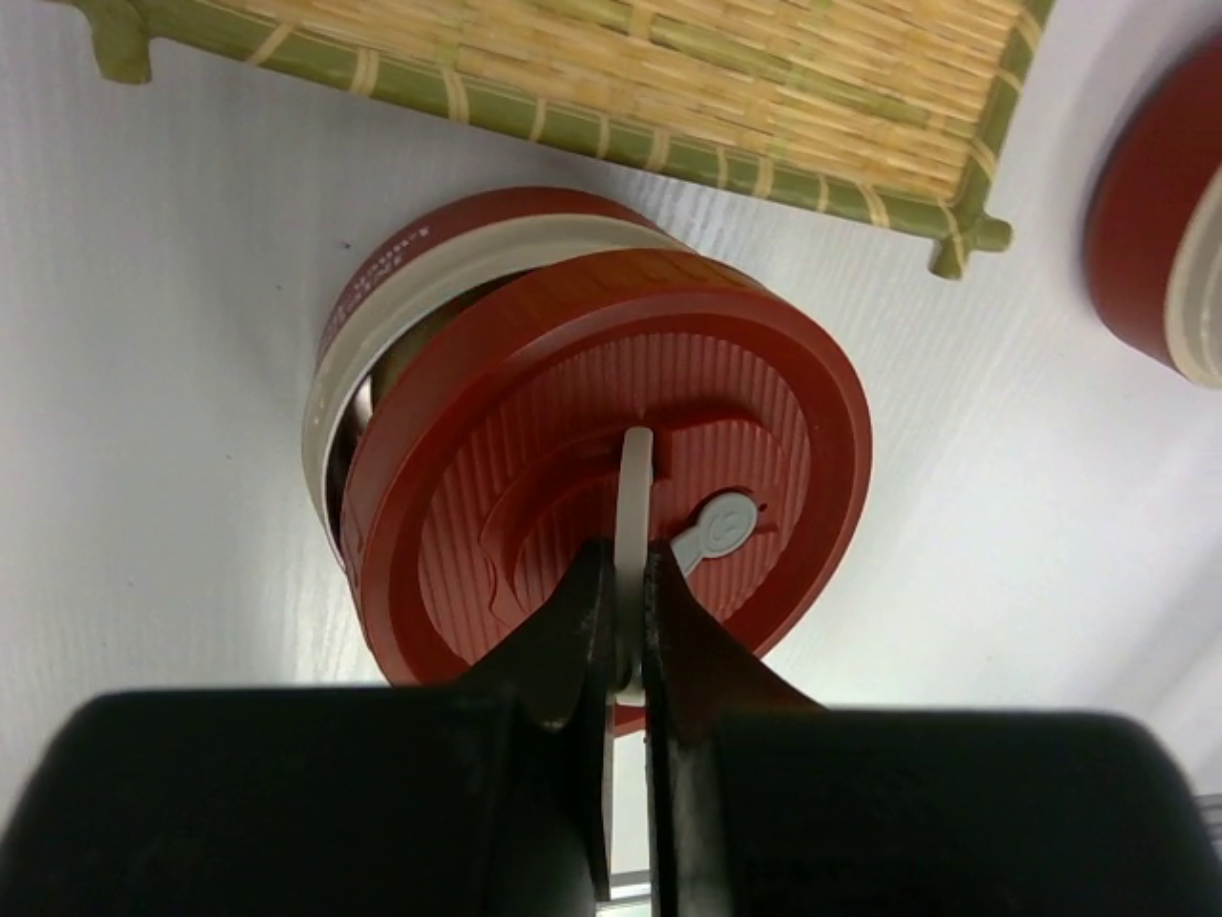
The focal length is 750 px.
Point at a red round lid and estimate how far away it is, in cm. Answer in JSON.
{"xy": [485, 467], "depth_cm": 13.2}
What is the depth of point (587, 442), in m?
0.138
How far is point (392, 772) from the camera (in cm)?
3.2
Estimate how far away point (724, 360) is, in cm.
14.2
